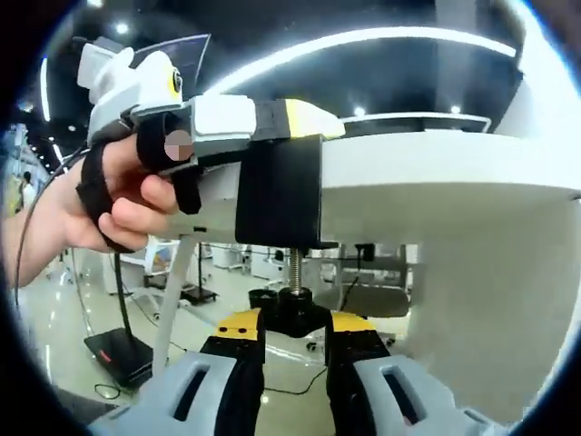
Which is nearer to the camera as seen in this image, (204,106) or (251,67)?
(204,106)

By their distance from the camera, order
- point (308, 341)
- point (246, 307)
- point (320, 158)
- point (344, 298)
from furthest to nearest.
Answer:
1. point (246, 307)
2. point (308, 341)
3. point (344, 298)
4. point (320, 158)

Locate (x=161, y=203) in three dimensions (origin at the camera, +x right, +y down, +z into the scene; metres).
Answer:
(-0.084, -0.009, 0.095)

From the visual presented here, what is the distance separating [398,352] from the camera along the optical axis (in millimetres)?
843

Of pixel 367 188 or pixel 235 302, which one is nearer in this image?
pixel 367 188

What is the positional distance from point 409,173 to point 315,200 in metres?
0.041

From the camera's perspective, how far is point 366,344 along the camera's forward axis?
6.5cm

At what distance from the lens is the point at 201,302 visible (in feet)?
5.170

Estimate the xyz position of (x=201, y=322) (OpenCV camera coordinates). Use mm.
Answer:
(-748, 801, 1176)

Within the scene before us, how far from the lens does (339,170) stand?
0.264 ft

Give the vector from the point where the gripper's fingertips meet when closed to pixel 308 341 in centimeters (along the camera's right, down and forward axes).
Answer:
(4.7, 77.1, 97.8)

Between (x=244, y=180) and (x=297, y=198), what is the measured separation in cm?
3.6

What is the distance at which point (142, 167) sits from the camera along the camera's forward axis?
0.078m

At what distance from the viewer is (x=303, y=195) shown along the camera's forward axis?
84mm

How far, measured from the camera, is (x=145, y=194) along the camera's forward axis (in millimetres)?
82

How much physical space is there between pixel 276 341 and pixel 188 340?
0.588 metres

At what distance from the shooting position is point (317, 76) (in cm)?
217.4

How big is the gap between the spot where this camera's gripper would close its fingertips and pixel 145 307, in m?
1.738

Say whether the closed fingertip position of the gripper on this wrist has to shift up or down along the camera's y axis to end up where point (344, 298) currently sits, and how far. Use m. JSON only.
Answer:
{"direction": "down", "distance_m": 0.248}

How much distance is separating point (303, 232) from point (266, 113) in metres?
0.066

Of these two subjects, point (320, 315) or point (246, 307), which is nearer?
point (320, 315)

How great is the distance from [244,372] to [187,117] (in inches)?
4.69

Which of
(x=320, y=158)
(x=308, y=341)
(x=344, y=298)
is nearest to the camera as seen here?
(x=320, y=158)

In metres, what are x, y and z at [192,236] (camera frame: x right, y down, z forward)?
(-0.363, 0.062, 0.581)

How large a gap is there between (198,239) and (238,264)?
2.640 metres

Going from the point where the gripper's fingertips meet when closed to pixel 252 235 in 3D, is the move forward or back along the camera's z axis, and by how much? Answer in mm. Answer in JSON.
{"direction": "back", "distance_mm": 33}

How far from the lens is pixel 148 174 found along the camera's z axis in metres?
0.091
